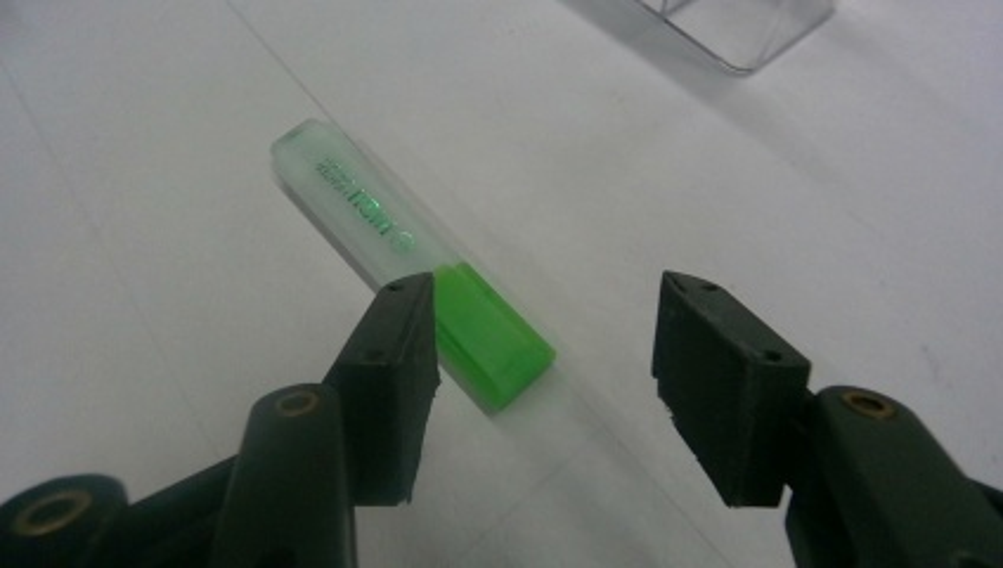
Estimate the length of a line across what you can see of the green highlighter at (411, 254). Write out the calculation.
True size ≈ 2.6 cm
Opposite edges: (375, 288), (438, 231)
Size in the image = √((438 - 375)² + (288 - 231)²) = 85 px
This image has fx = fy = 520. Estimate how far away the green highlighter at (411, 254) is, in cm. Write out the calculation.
Distance from the camera = focal length · true size / size in the image = 520 · 2.6 / 85 = 15.9 cm
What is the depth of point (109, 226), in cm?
18.2
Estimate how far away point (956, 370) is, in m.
0.149
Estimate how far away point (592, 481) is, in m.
0.141
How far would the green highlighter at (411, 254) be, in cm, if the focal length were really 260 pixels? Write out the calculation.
Distance from the camera = focal length · true size / size in the image = 260 · 2.6 / 85 = 8.0 cm
